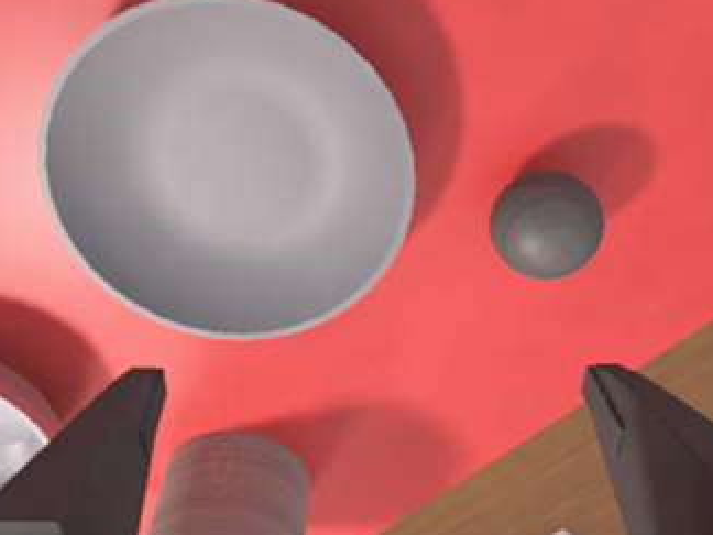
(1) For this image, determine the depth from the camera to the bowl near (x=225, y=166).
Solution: 25.7 centimeters
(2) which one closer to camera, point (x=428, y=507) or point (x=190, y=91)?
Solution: point (x=190, y=91)
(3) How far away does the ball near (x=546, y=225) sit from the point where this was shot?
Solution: 23.5 centimeters
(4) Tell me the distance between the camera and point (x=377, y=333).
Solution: 30.5 centimeters
